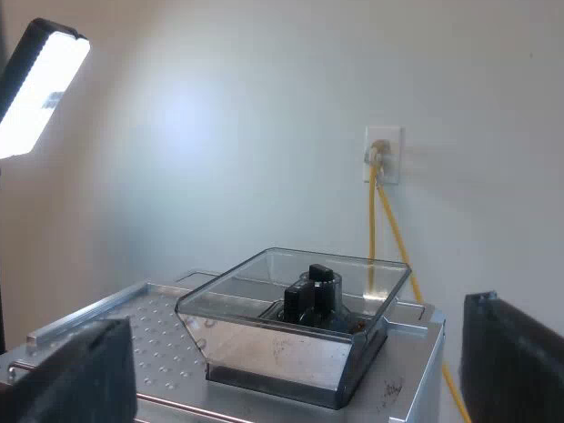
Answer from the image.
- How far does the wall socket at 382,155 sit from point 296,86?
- ~0.8 feet
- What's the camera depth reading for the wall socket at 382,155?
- ~4.0 feet
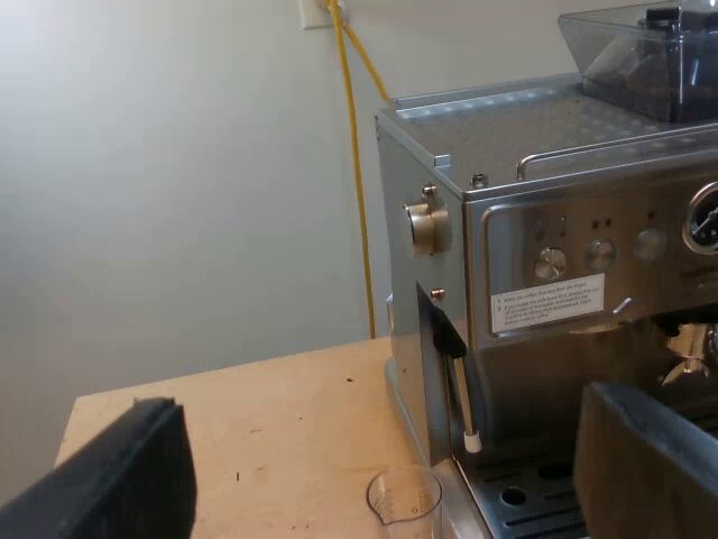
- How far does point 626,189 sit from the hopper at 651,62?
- ~0.4 feet
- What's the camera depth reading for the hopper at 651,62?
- ~1.5 feet
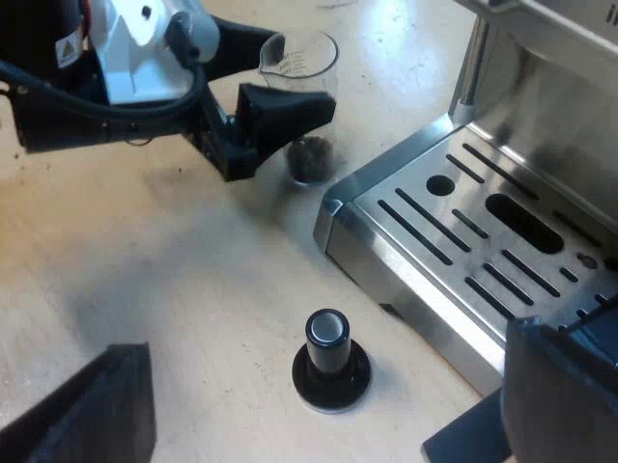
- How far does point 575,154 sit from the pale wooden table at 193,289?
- ~0.9 feet
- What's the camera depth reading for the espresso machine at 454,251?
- ~1.2 feet
